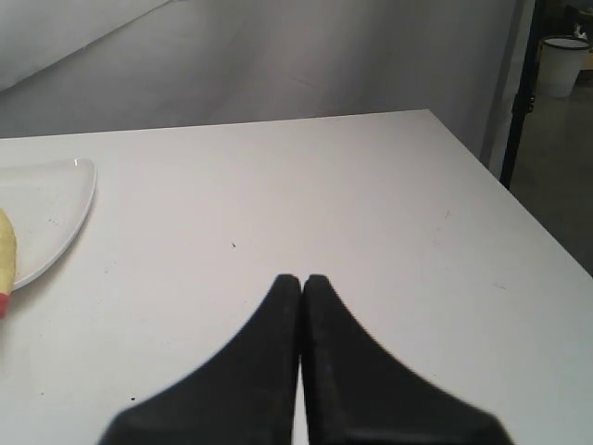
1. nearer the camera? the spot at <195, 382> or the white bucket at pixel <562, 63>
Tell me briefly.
Should be the spot at <195, 382>.
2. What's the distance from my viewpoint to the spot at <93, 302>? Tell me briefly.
Close to 369 millimeters.
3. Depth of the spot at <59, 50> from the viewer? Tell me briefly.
Depth: 779 millimeters.
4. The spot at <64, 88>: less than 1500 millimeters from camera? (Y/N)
Y.
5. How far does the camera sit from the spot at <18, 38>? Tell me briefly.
I'd say 755 millimeters.
